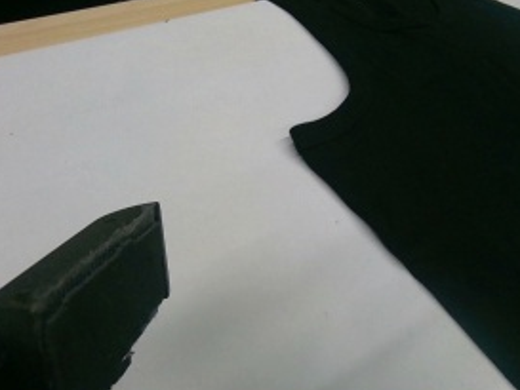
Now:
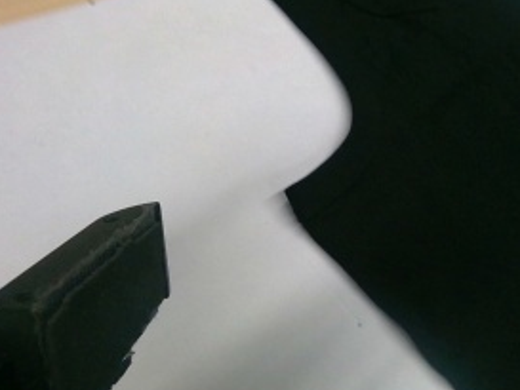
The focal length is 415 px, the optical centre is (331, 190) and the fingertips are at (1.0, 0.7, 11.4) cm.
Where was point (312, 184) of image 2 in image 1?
[312, 128]
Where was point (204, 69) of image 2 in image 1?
[241, 61]
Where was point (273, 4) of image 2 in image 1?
[298, 23]
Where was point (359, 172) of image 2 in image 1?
[349, 123]
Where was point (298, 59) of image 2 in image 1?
[312, 57]
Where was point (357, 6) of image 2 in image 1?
[363, 24]
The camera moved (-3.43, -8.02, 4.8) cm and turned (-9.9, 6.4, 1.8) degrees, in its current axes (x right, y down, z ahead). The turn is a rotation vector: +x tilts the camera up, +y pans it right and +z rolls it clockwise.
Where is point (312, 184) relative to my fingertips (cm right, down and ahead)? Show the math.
Match in image 1: (312, 128)
Lens distortion: small
Corrected for the turn = (312, 128) rotated by (9.9, -6.4, -1.8) degrees = (260, 52)
Disparity in y = 52 - 184 = -132 px
Pixels from centre = 52 - 190 = -138 px
Depth = (focal length * move down - pixels from centre * move ahead) / disparity = (415 * (-8.02) - (-138) * 4.8) / (-132) = (-3328.3 - (-662.4)) / (-132) = -2665.9 / (-132) = 20.2 cm
Right of the camera = (x - centre x) * depth / focal length = (312 - 331) * 20.2 / 415 = -0.9 cm
Down from the camera = (y - centre y) * depth / focal length = (184 - 190) * 20.2 / 415 = -0.3 cm
Offset = (right, down, depth) - fingertips = (-0.9, -0.3, 20.2) - (1.0, 0.7, 11.4) = (-1.9, -1.0, 8.8) cm
Between the fingers? no
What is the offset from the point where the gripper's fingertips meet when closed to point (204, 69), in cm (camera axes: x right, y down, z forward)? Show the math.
Match in image 1: (241, 61)
Lens distortion: small
Corrected for the turn = (241, 61) rotated by (9.9, -6.4, -1.8) degrees = (176, -25)
Disparity in y = -25 - 69 = -94 px
Pixels from centre = -25 - 190 = -215 px
Depth = (focal length * move down - pixels from centre * move ahead) / disparity = (415 * (-8.02) - (-215) * 4.8) / (-94) = (-3328.3 - (-1032)) / (-94) = -2296.3 / (-94) = 24.4 cm
Right of the camera = (x - centre x) * depth / focal length = (204 - 331) * 24.4 / 415 = -7.5 cm
Down from the camera = (y - centre y) * depth / focal length = (69 - 190) * 24.4 / 415 = -7.1 cm
Offset = (right, down, depth) - fingertips = (-7.5, -7.1, 24.4) - (1.0, 0.7, 11.4) = (-8.5, -7.8, 13.0) cm
Between the fingers? no
